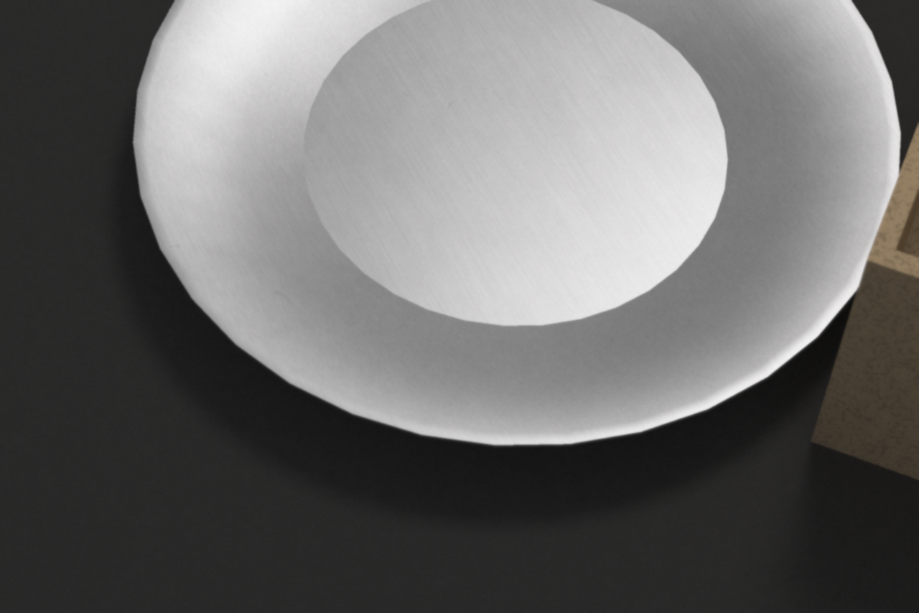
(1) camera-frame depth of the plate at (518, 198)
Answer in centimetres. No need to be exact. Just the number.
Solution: 51
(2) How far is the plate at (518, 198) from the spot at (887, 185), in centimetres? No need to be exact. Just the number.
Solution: 9
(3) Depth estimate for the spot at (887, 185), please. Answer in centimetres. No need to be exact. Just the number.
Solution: 50
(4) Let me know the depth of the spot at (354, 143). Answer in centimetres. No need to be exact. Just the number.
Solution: 52
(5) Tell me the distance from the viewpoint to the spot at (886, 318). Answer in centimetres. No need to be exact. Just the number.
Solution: 43
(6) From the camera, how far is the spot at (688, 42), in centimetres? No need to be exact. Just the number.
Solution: 54
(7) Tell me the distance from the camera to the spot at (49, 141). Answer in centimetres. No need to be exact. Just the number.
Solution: 53
